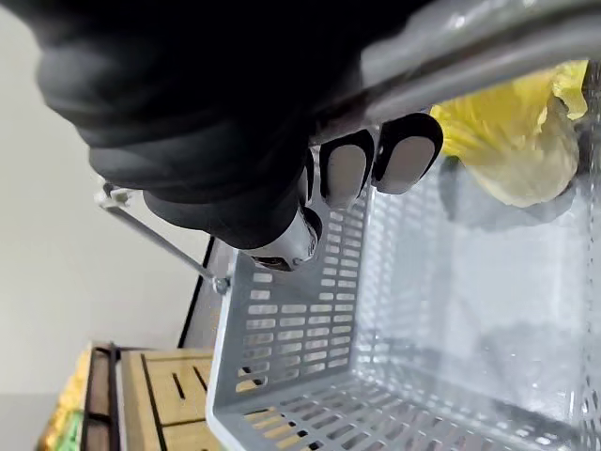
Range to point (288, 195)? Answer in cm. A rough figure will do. Approximately 8 centimeters
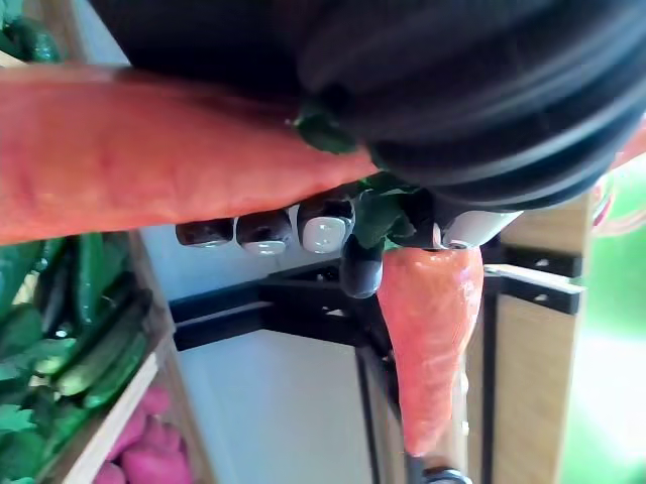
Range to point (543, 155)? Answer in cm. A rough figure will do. Approximately 7 centimeters
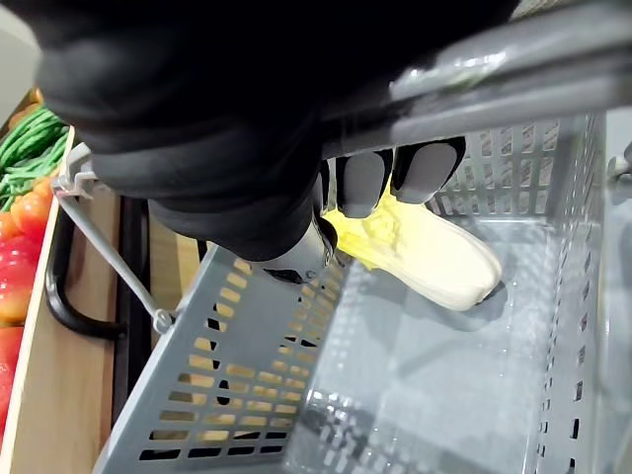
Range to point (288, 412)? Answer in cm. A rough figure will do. Approximately 33 centimeters
